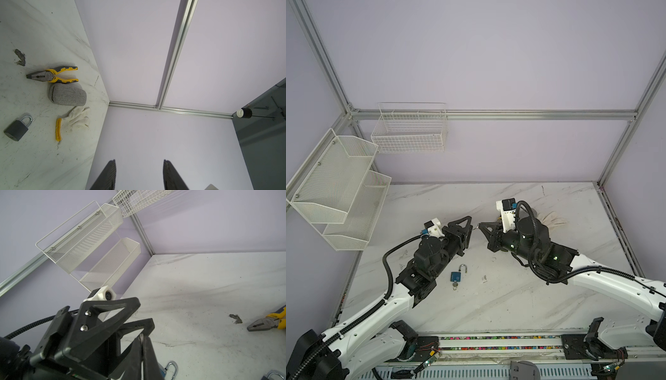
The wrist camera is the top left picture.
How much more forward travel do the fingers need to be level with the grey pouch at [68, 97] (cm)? 26.1 centimeters
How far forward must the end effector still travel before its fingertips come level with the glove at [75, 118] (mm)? 307 millimeters
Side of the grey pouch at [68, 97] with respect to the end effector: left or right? Left
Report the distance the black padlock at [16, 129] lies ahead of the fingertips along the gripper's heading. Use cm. 13.0 centimeters
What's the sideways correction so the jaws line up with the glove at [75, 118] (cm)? 24.4 centimeters left
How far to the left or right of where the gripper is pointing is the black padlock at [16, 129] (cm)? 25.2 centimeters left
